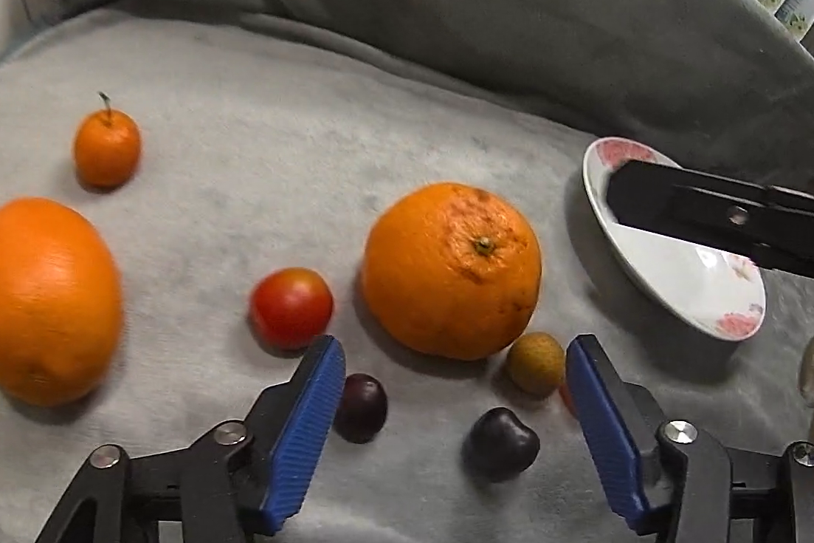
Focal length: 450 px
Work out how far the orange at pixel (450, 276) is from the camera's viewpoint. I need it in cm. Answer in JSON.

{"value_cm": 15.9}

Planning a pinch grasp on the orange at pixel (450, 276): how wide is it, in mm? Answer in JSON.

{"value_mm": 69}

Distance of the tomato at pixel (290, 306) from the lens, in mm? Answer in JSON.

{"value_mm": 155}

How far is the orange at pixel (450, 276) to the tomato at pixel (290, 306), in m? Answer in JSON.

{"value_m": 0.059}

